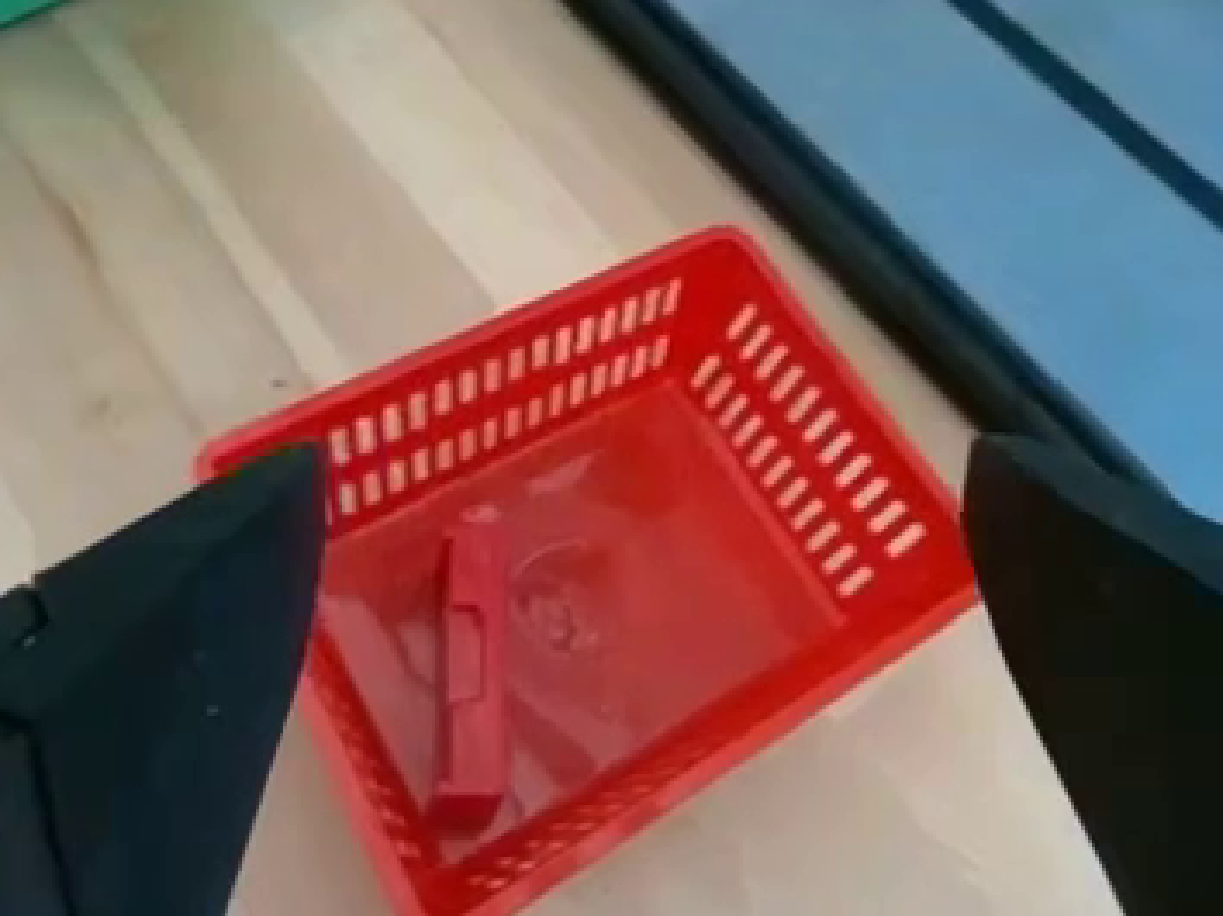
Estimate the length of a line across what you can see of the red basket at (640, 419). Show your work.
Actual size ≈ 11.4 cm
Edge pixels: (502, 315), (707, 784)
Size in pixels = √((707 - 502)² + (784 - 315)²) = 512 px
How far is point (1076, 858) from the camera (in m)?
0.28
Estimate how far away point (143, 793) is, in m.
0.07
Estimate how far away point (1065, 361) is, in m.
1.42
